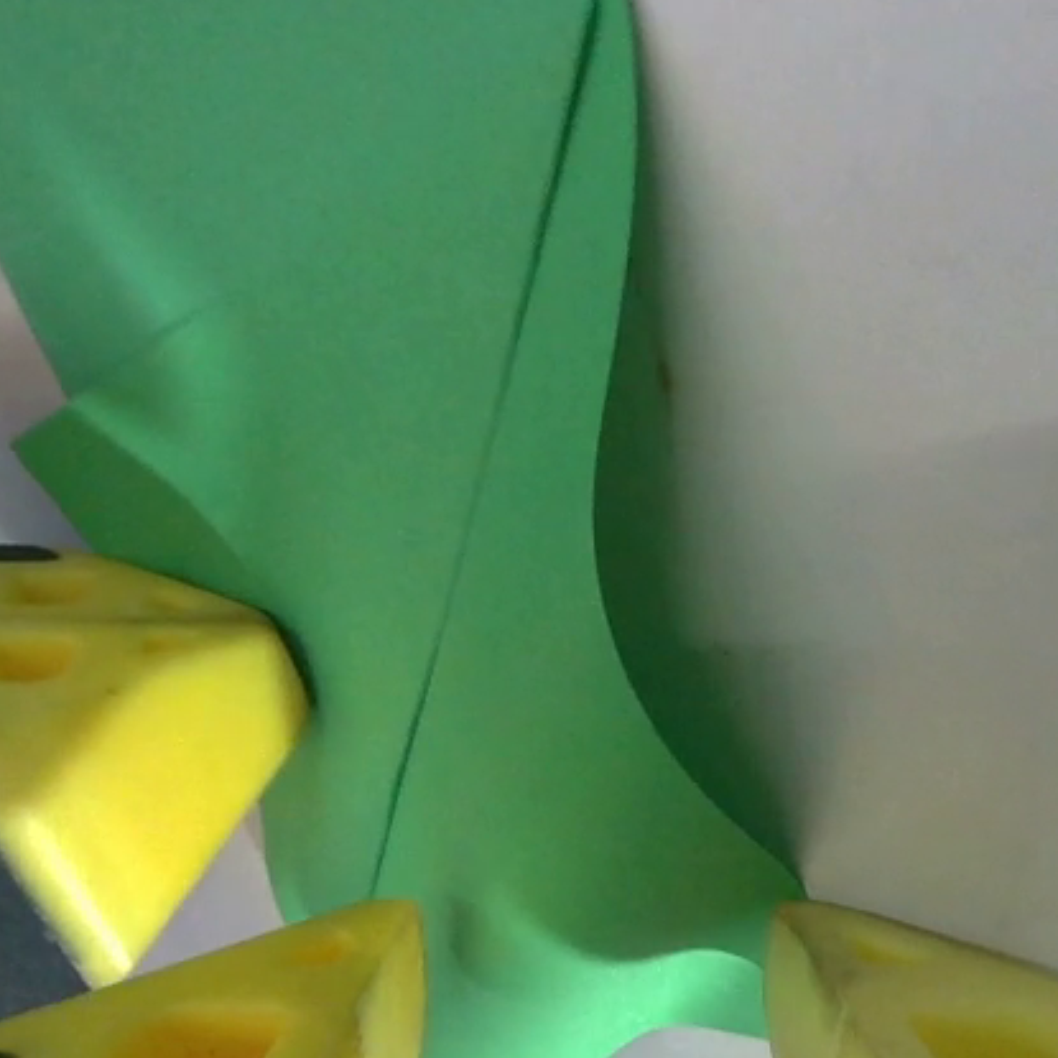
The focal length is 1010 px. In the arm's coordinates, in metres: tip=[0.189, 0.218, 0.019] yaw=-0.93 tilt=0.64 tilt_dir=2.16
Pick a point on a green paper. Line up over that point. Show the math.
Green paper: pixel (373, 416)
Going straight down, the gripper lands at: (644, 909)
Gap right in the image: about -0.035 m
Gap up in the image: about 0.044 m
Image right, in the arm's axes = (cos(yaw), sin(yaw)) = (cos(-0.93), sin(-0.93)) = (0.598, -0.802)
Image up, in the arm's axes = (-sin(yaw), cos(yaw)) = (0.802, 0.598)
Move = gap right * image right + gap up * image up = -0.035 * (0.598, -0.802) + 0.044 * (0.802, 0.598) = (0.014, 0.054) m
Target = tip + move = (0.189, 0.218) + (0.014, 0.054) = (0.203, 0.272) m
Length of the move = sqrt(0.014^2 + 0.054^2) = 0.056 m
Already lined up (within 0.02 m)? 0.056 >= 0.02, so no
